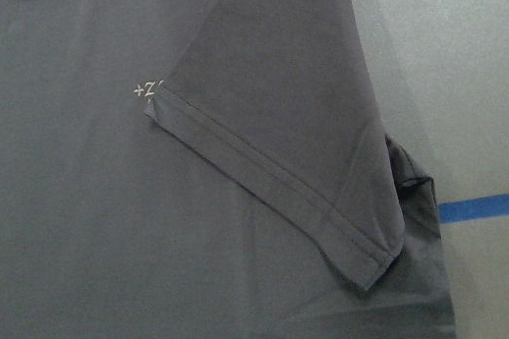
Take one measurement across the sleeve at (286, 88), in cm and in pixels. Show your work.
Actual span ≈ 14.1 cm
Edge pixels: (150, 116), (367, 73)
Span in the image = √((367 - 150)² + (116 - 73)²) = 221 px
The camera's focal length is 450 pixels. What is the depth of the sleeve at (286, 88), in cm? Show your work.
Distance = focal length × actual span / span in the image = 450 × 14.1 / 221 = 28.7 cm
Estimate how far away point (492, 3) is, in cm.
24.7
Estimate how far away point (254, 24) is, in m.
0.288
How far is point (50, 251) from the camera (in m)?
0.304
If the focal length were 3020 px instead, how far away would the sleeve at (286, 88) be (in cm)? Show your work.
Distance = focal length × actual span / span in the image = 3020 × 14.1 / 221 = 192.7 cm
